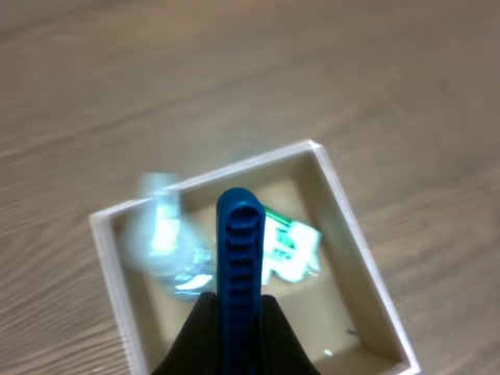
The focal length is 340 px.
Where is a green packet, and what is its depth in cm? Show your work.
Pixel: (291, 240)
Endpoints: (290, 281), (293, 220)
Size in pixels = √((293 − 290)² + (281 − 220)²) = 61 px
Actual size ≈ 5.9 cm
Depth = focal length × actual size / size in pixels = 340 × 5.9 / 61 = 32.9 cm
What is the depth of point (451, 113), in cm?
40.1
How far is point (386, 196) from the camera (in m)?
0.373
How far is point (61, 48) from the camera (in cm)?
41.3
